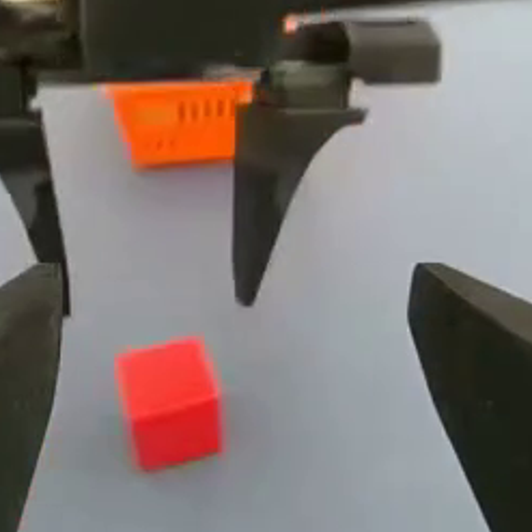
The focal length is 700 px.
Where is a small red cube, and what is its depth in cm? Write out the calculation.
Location: (169, 384)
Edge pixels: (158, 346), (186, 459)
Apparent size = sqrt((186 - 158)**2 + (459 - 346)**2) = 116 px
Physical size ~ 3.9 cm
Distance = focal length * physical size / apparent size = 700 * 3.9 / 116 = 23.5 cm
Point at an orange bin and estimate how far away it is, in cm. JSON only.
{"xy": [177, 115], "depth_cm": 38.2}
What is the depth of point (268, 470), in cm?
23.3
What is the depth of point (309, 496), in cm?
22.4
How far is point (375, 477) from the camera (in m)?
0.227
